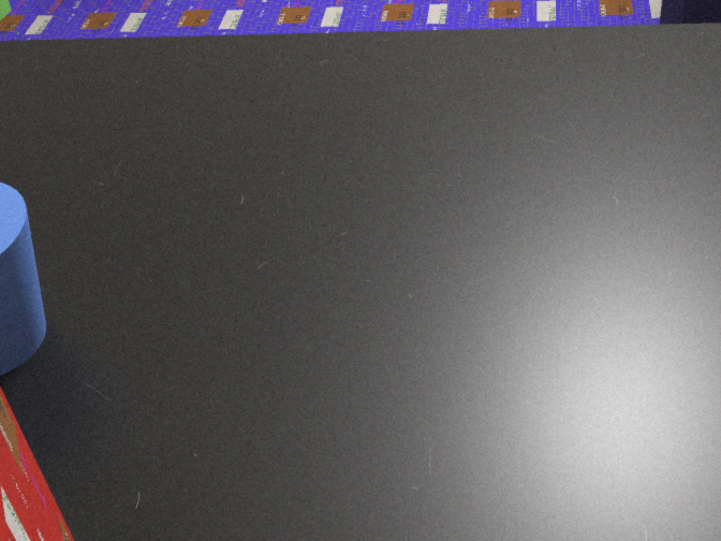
Is the spot at <33, 228> further back in the scene than the spot at <20, 304>? Write 1 for yes and 0 for no.
Answer: 1
What is the distance between the spot at <33, 228> and the spot at <20, 304>, measured point to point? A rough figure will do.
Answer: 173 millimeters
Tell me how far it is between the spot at <186, 297> and the spot at <521, 325>. A rough figure will do.
Answer: 260 millimeters
Tell me the distance from the viewpoint to the spot at <42, 338>. A rough figure will do.
Answer: 776 millimeters
How do the spot at <186, 297> and the spot at <2, 96> compare, which is closer to the camera?
Answer: the spot at <186, 297>
